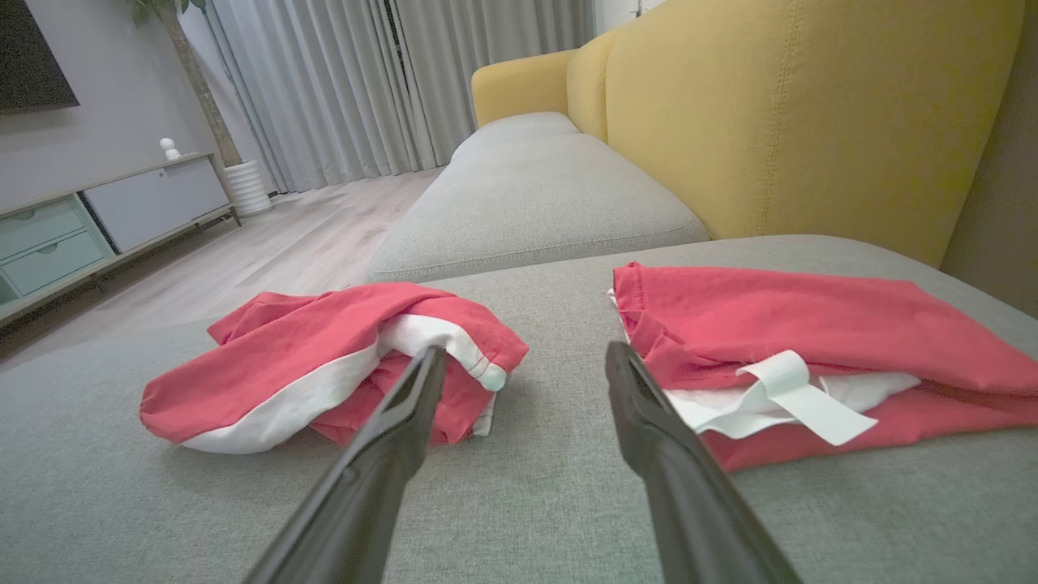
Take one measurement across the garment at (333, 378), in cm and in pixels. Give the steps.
Real span ~ 9.0 cm
Edge pixels: (329, 292), (336, 441)
Span in pixels = sqrt((336 - 329)**2 + (441 - 292)**2) = 149 px
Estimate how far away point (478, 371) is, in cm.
20.3
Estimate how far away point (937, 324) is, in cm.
22.4
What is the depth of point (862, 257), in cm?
36.5
